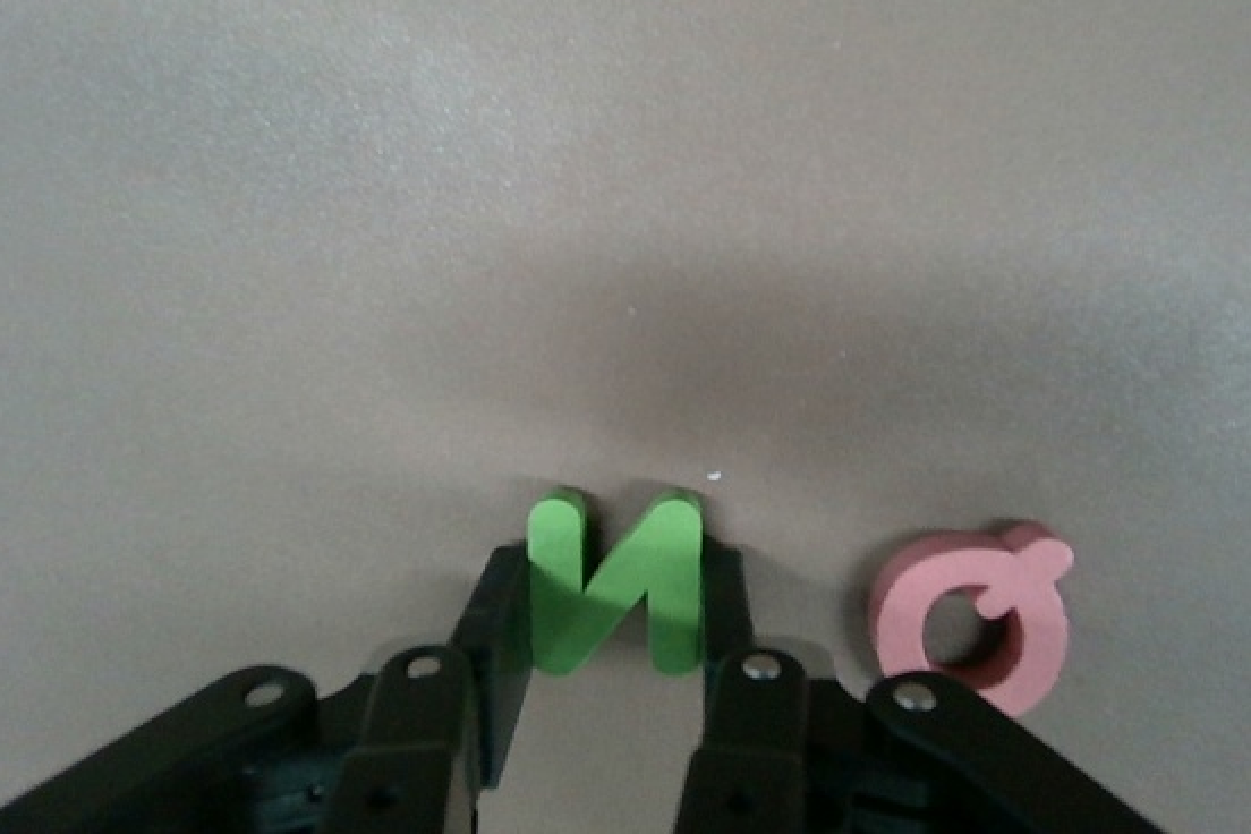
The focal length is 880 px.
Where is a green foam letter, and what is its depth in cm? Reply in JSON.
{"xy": [653, 563], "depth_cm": 15.2}
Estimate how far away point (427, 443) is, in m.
0.161
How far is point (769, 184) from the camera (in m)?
0.155
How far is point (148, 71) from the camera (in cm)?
15.7
